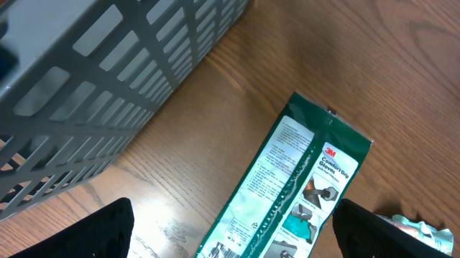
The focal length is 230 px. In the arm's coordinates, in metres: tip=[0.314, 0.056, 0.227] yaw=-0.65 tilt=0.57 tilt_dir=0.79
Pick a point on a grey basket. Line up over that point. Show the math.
Grey basket: pixel (80, 101)
Where the gripper would land: (217, 171)
Error right in the image ≈ -0.081 m
Error up in the image ≈ 0.052 m
Image right, in the arm's axes = (cos(yaw), sin(yaw)) = (cos(-0.65), sin(-0.65)) = (0.796, -0.605)
Image up, in the arm's axes = (-sin(yaw), cos(yaw)) = (0.605, 0.796)
Move = error right × image right + error up × image up = -0.081 × (0.796, -0.605) + 0.052 × (0.605, 0.796) = (-0.033, 0.090) m
Goal = tip + move = (0.314, 0.056) + (-0.033, 0.090) = (0.281, 0.146) m
Distance to move = √((-0.033)² + 0.090²) = 0.096 m
Lined up before the move (within 0.02 m)? 0.096 ≥ 0.02, so no
